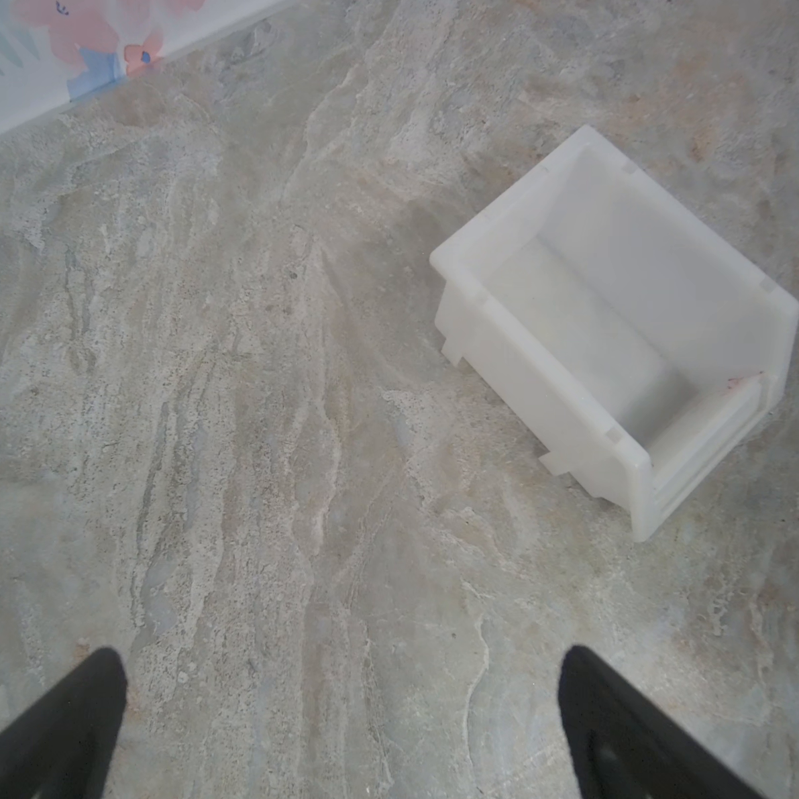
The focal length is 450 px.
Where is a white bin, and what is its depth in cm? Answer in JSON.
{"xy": [618, 323], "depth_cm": 29.9}
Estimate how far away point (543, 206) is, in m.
0.27
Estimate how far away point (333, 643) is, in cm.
26.2
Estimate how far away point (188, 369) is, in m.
0.31
